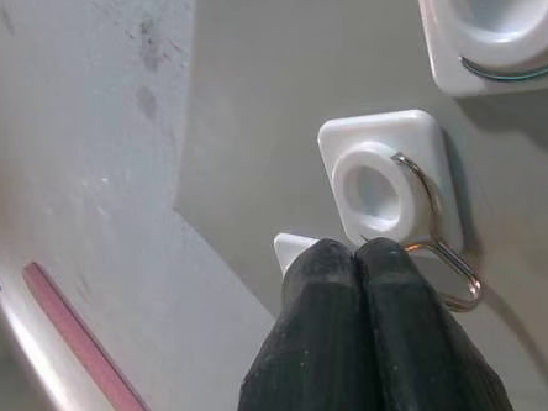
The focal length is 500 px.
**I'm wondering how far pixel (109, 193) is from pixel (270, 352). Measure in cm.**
28.3 cm

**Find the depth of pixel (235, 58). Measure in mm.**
167 mm

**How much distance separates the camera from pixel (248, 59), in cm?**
16.1 cm

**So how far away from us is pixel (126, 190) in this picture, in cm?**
30.3 cm

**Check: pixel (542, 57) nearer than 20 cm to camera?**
Yes

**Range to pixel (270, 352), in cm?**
6.5 cm

